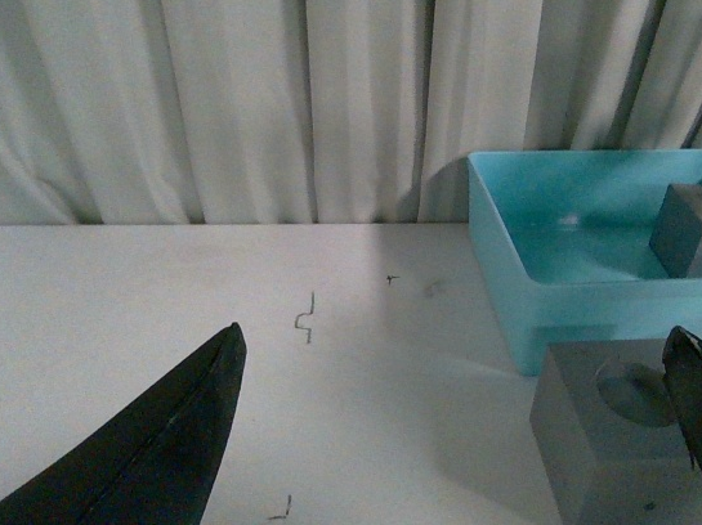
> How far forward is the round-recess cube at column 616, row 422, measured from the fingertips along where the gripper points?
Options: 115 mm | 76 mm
115 mm
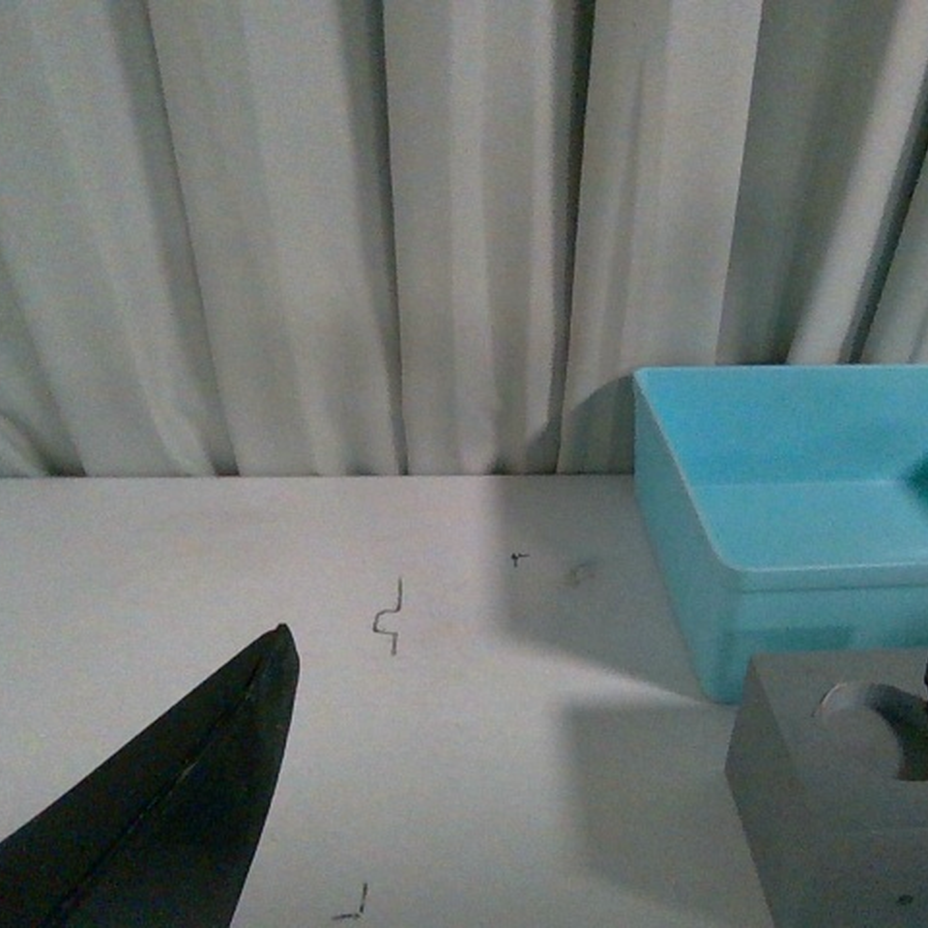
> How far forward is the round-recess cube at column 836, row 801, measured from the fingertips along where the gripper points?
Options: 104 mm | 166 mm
104 mm
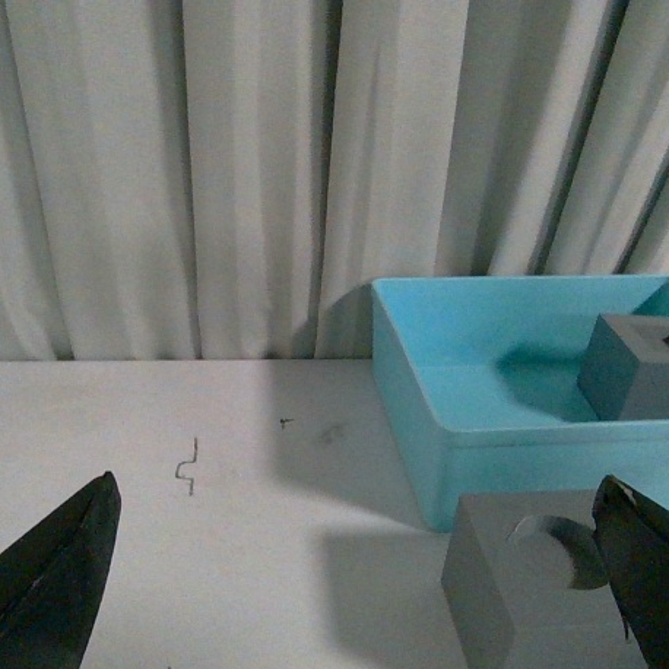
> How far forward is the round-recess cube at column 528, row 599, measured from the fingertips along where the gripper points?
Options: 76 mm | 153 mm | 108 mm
108 mm
